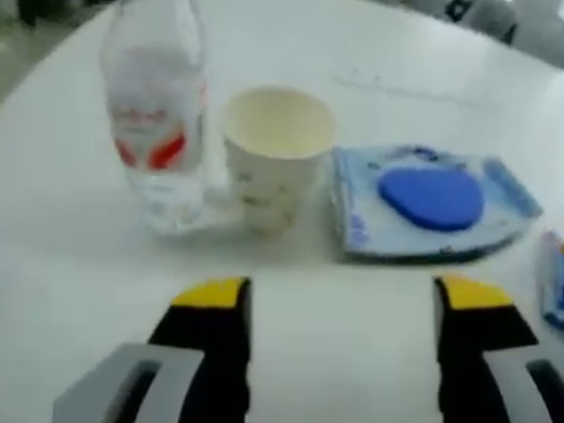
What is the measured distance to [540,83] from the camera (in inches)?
24.72

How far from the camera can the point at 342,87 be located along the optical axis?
0.365 meters

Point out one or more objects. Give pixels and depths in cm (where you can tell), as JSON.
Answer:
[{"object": "blue lid", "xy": [426, 201], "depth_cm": 23.8}, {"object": "round white table", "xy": [51, 247]}, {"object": "paper cup", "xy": [276, 153]}, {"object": "clear water bottle", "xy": [157, 87]}]

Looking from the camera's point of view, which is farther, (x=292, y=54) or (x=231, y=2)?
(x=231, y=2)

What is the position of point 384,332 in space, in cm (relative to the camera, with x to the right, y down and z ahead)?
(6.0, 7.9, 17.9)

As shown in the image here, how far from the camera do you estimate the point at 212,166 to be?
0.249m

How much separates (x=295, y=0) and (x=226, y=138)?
656 mm

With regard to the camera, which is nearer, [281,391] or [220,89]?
[281,391]

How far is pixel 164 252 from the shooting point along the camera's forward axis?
195mm

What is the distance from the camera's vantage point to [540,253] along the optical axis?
226 mm

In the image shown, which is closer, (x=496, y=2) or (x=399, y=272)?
(x=399, y=272)

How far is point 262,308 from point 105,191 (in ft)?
0.483

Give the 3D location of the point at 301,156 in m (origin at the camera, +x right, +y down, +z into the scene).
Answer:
(0.010, -0.028, 0.156)

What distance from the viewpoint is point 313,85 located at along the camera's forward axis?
0.357m

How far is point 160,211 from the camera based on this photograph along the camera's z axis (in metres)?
0.186

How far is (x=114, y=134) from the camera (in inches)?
5.54

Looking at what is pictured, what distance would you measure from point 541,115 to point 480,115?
0.246m

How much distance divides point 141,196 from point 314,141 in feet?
0.358
